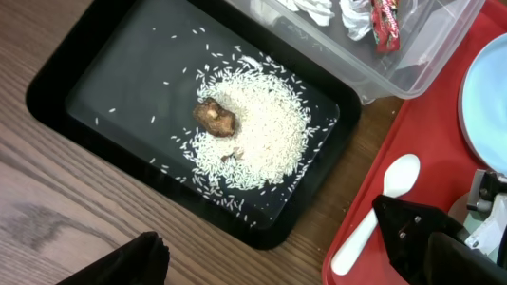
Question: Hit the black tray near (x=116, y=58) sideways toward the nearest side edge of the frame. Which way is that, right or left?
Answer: Left.

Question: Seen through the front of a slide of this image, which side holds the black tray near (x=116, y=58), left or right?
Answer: Left.

